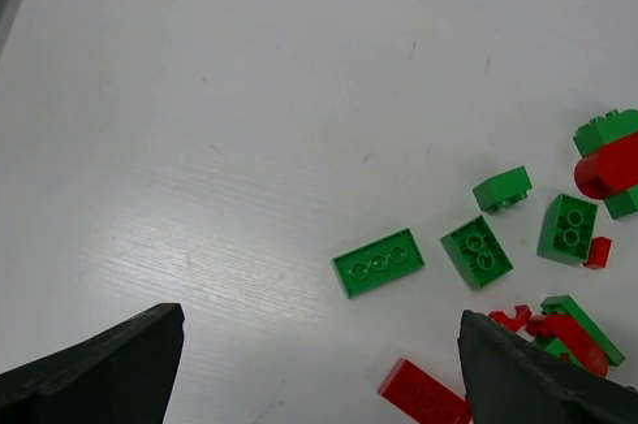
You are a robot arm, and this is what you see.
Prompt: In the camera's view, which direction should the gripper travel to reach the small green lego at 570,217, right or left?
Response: right

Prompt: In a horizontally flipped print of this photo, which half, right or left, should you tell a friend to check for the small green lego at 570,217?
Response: left

